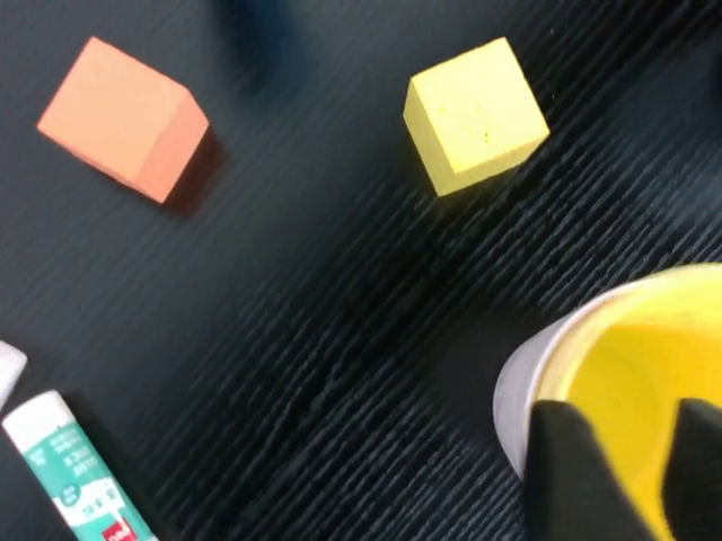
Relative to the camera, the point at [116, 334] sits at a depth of 0.27 m.
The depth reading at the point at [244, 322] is 0.27 m.
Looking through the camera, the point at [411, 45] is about 0.29 m away.
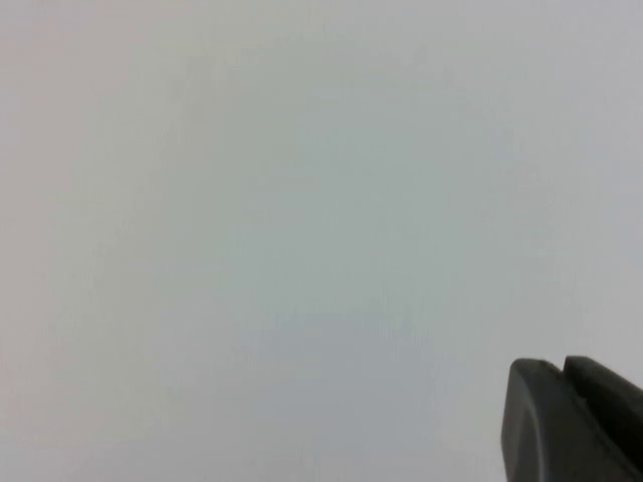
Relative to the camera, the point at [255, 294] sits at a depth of 0.34 m.
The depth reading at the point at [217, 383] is 0.35 m.
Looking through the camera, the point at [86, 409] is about 0.35 m away.
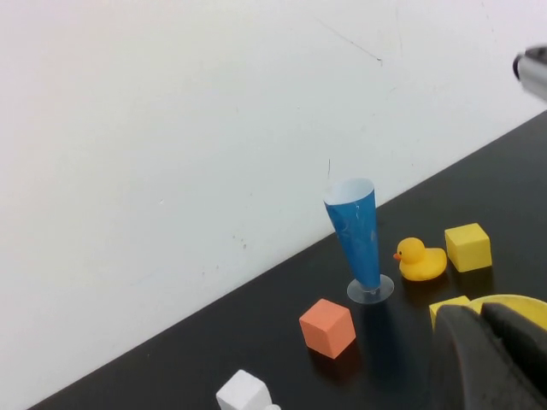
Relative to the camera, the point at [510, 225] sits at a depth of 0.64 m.
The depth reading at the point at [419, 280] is 0.59 m.
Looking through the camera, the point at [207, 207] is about 0.63 m away.
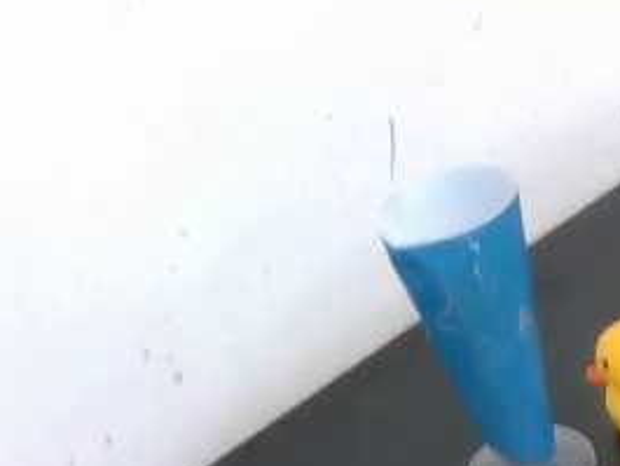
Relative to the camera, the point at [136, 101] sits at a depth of 0.63 m.
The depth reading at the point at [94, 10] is 0.61 m.
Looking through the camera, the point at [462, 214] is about 0.54 m away.
